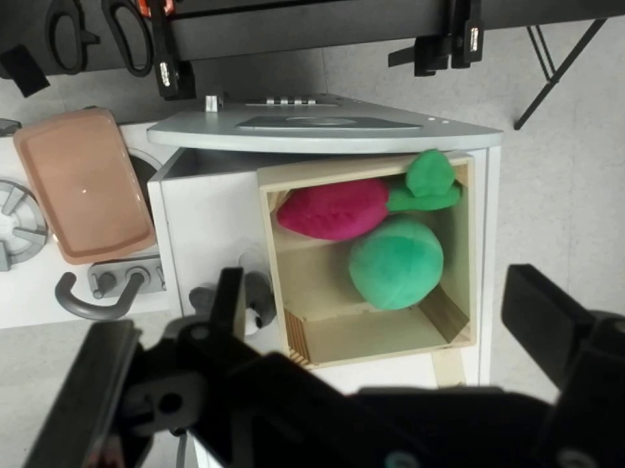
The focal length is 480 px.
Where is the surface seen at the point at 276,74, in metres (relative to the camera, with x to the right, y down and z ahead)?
(-0.084, -0.368, 1.095)

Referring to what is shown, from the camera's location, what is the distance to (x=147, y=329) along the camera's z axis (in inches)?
48.80

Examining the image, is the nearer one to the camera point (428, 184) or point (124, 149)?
point (428, 184)

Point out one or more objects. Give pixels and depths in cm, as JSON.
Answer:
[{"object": "plushie", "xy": [395, 263], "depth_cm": 31.2}]

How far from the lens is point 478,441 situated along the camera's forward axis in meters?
0.09

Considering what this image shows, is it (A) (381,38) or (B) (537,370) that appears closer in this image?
(A) (381,38)

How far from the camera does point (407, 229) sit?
0.32 meters

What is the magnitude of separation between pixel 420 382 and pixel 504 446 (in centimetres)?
34.4

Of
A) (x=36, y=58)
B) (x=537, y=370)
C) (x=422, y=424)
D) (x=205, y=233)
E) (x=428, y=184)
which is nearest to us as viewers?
(x=422, y=424)

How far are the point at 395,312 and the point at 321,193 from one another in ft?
0.43

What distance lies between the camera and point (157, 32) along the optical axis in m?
0.40

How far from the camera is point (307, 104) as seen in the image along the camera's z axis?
0.62 metres

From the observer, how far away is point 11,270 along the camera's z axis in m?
0.73

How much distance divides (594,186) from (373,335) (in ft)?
3.88

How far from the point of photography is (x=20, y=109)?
3.596ft

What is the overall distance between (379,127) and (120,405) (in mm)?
285

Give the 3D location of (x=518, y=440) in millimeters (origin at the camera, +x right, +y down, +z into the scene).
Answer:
(36, 36, 85)

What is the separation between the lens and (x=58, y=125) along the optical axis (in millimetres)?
676
